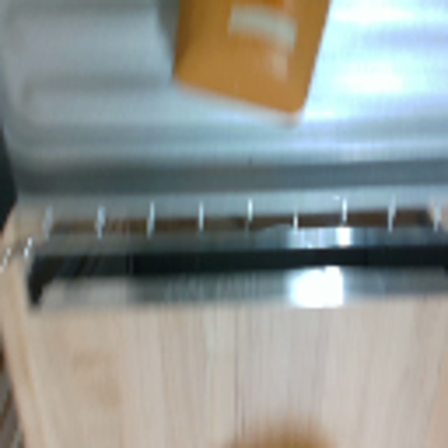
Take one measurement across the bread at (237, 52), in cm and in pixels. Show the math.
Physical span: about 4.4 cm
Edges: (178, 48), (314, 58)
Span in pixels = sqrt((314 - 178)^2 + (58 - 48)^2) = 136 px
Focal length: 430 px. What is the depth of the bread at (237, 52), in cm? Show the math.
Depth = focal length * physical span / span in pixels = 430 * 4.4 / 136 = 13.9 cm
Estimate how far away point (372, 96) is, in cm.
17.6
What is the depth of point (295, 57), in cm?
13.6
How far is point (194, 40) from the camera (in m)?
0.14
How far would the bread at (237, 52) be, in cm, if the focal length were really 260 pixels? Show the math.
Depth = focal length * physical span / span in pixels = 260 * 4.4 / 136 = 8.4 cm
